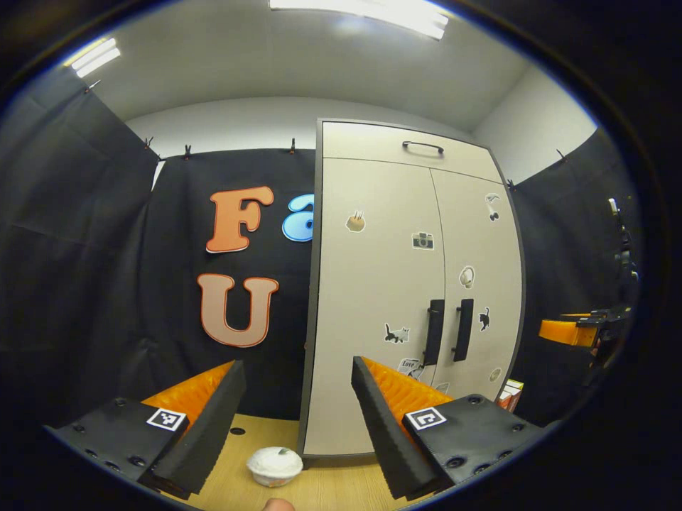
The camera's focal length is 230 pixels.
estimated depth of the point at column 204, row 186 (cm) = 84
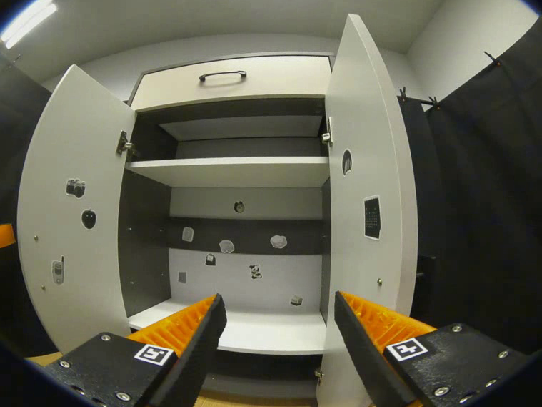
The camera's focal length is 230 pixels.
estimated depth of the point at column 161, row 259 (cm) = 68
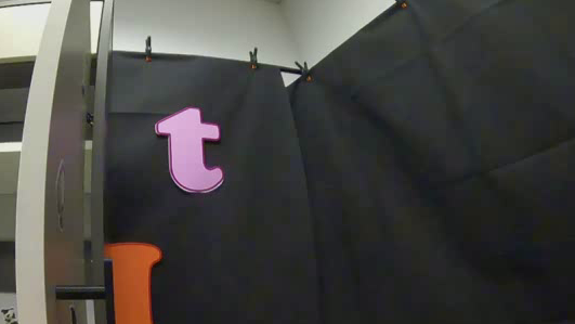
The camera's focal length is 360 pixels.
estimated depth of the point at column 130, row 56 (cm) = 101
